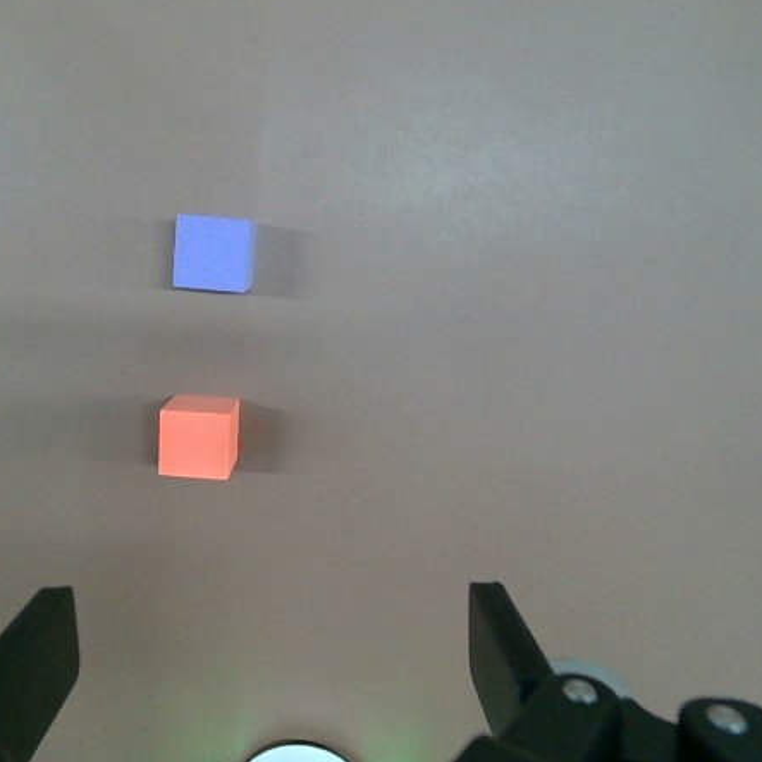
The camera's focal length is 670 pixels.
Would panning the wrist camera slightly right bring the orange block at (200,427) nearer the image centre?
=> no
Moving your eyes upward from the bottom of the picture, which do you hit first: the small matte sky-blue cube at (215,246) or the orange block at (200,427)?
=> the orange block
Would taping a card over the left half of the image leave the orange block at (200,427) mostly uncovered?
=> no
